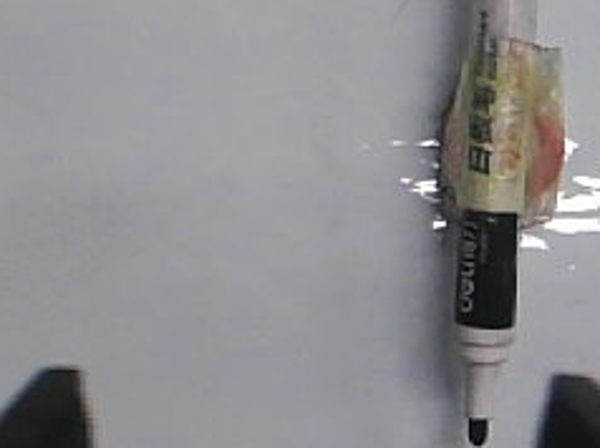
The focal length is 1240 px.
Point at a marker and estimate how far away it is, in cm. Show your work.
Location: (490, 195)
Opposite edges: (464, 155), (524, 160)
Span in the image = √((524 − 464)² + (160 − 155)²) = 60 px
Real span ≈ 1.4 cm
Distance from the camera = focal length × real span / span in the image = 1240 × 1.4 / 60 = 28.9 cm
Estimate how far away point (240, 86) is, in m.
0.315
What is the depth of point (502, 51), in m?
0.287
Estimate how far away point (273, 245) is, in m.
0.315
